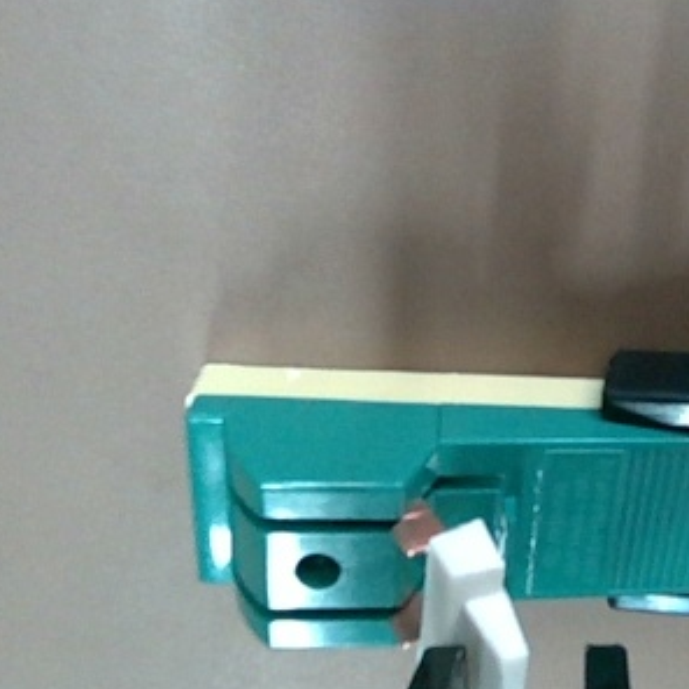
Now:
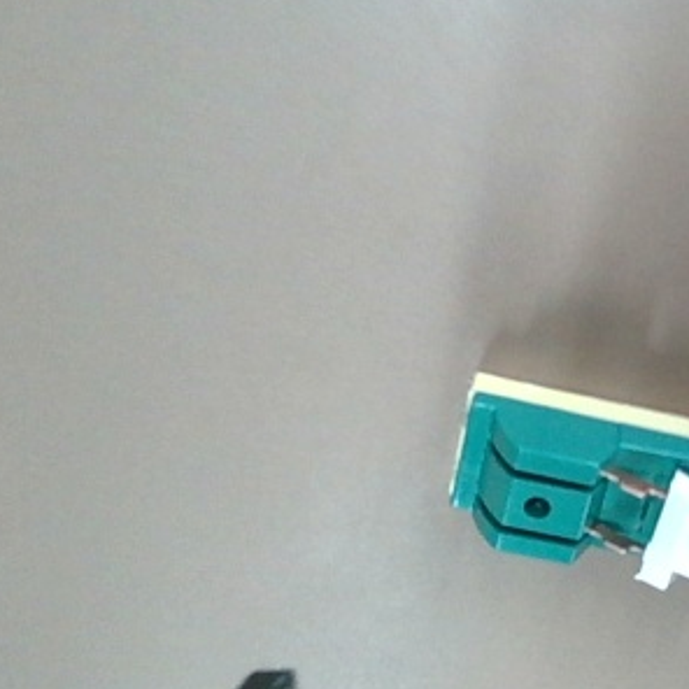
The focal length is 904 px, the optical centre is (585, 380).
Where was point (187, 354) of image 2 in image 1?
out of view
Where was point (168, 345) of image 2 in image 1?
out of view
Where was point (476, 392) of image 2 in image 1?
[197, 396]
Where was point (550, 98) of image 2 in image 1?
out of view
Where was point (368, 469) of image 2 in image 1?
[79, 540]
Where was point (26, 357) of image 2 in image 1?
out of view
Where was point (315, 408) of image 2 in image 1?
out of view
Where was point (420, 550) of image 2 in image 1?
[196, 641]
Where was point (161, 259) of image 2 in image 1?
out of view
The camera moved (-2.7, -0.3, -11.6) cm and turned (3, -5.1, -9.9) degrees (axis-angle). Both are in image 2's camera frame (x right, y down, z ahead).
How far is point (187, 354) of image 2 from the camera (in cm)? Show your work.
In image 1: out of view, so can't triangulate
Estimated depth ≈ 32.4 cm
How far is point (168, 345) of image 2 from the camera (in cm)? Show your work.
In image 1: out of view, so can't triangulate
Estimated depth ≈ 32.3 cm
